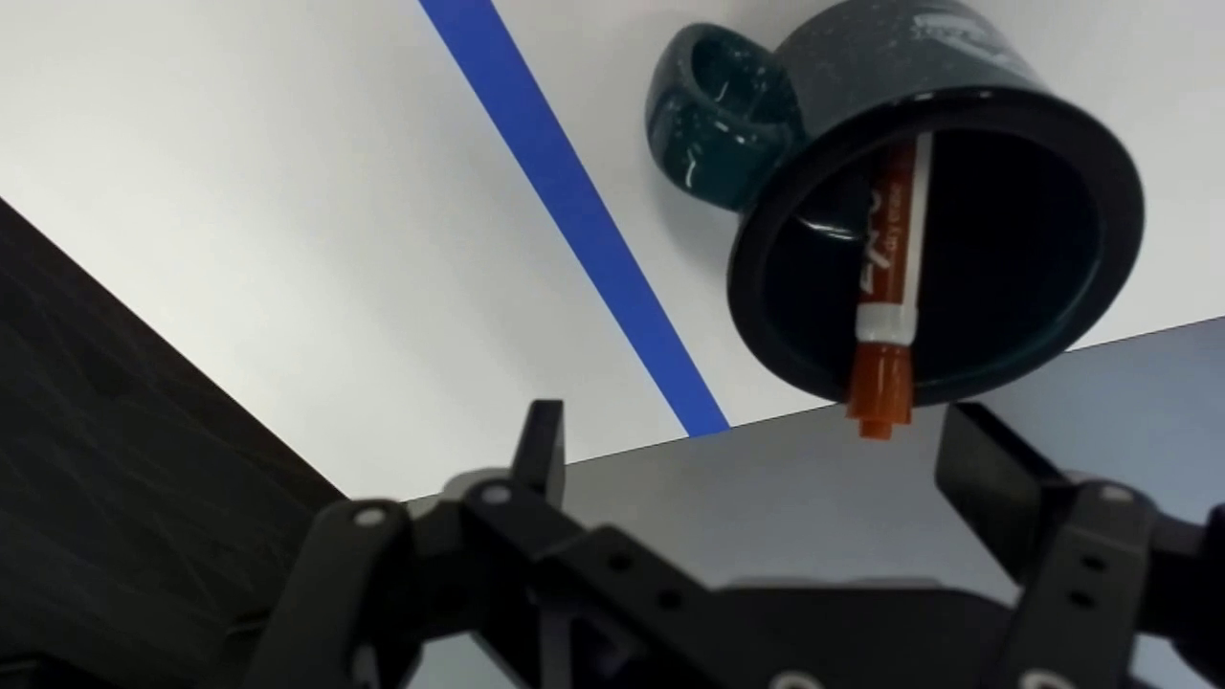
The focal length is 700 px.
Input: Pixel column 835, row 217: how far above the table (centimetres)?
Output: 5.1 cm
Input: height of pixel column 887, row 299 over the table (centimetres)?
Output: 8.3 cm
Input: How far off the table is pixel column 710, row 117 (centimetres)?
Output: 7.4 cm
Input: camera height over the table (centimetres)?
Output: 25.4 cm
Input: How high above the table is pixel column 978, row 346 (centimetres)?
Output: 8.7 cm
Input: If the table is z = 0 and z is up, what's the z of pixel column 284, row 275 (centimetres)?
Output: 0.0 cm
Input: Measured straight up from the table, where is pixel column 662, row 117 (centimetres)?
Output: 6.5 cm
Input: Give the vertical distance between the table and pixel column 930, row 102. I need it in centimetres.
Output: 9.0 cm
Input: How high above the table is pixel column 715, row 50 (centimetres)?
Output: 2.2 cm
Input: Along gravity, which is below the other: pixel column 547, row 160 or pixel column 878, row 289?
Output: pixel column 547, row 160
